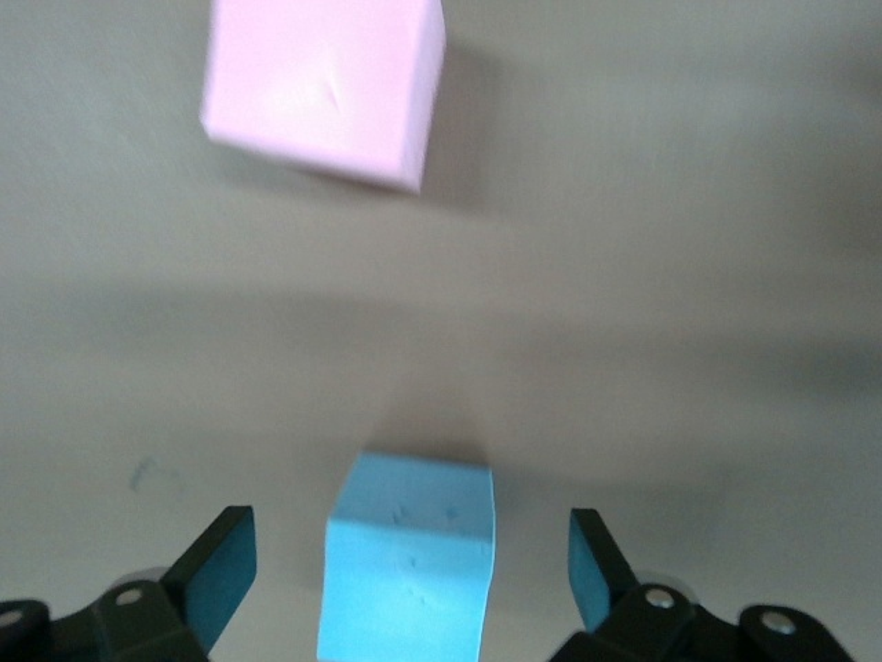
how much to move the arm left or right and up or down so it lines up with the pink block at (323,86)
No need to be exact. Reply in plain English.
In the wrist camera view, aligning the jaws with the pink block at (323,86) takes a move of 0.03 m to the left and 0.14 m up.

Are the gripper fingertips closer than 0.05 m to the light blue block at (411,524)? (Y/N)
Y

